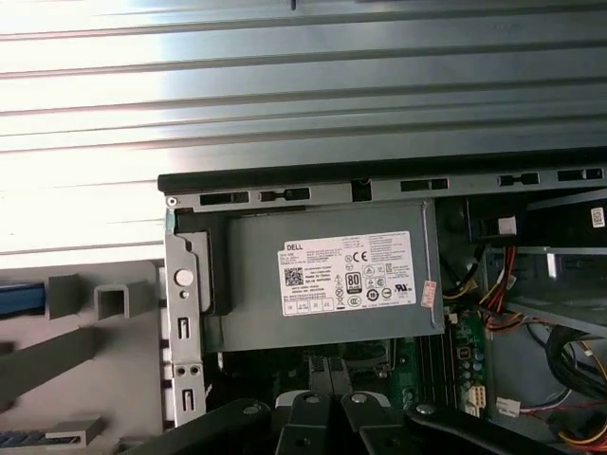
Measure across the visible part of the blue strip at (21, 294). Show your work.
Physical size ≈ 2.4 cm
Edge pixels: (20, 284), (23, 313)
Size in the image = √((23 - 20)² + (313 - 284)²) = 29 px
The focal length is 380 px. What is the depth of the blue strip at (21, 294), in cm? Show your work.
Distance = focal length · physical size / size in the image = 380 · 2.4 / 29 = 31.4 cm
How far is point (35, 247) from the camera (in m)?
0.369
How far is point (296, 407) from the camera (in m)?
0.107
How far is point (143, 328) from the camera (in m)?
0.363
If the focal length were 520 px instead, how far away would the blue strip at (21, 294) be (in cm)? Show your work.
Distance = focal length · physical size / size in the image = 520 · 2.4 / 29 = 43.0 cm
